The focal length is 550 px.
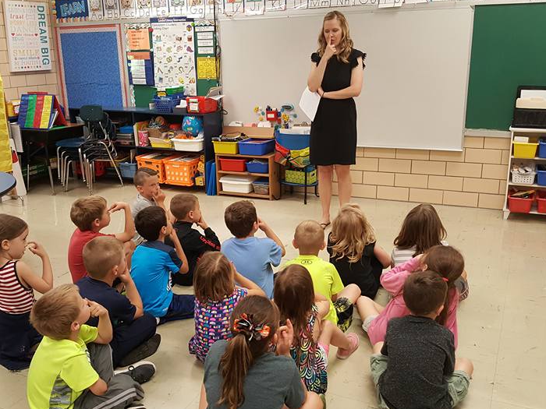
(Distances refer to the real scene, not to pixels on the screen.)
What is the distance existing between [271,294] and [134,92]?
14.7ft

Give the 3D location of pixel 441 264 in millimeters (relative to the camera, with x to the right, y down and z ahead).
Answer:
(748, 267, 2499)

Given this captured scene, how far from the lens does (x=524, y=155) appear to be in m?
4.93

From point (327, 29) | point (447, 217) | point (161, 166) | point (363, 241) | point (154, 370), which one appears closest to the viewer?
point (154, 370)

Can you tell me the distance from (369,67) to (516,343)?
10.8 ft

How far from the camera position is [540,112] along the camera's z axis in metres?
4.88

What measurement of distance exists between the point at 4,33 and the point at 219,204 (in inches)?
132

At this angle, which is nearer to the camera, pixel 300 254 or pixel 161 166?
pixel 300 254

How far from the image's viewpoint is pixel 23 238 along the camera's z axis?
268 centimetres

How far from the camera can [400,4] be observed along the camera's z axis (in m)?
5.26

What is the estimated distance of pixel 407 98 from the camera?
5465 millimetres

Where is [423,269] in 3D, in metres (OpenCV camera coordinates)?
(0.72, 0.31, 2.69)

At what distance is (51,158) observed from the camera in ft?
21.7

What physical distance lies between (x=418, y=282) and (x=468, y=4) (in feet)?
12.4

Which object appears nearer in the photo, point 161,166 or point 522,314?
point 522,314

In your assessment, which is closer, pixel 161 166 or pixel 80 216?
pixel 80 216

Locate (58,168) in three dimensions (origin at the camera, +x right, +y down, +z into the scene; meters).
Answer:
(-2.55, -0.43, 6.50)

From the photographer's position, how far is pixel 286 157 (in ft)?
18.8

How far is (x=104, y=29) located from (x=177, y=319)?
4662mm

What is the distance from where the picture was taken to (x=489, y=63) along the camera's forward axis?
5143 millimetres

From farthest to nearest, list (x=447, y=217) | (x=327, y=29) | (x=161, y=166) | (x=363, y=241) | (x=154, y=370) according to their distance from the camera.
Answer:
(x=161, y=166) → (x=447, y=217) → (x=327, y=29) → (x=363, y=241) → (x=154, y=370)

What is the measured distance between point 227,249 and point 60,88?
5209 millimetres

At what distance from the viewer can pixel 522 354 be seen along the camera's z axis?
2876 millimetres
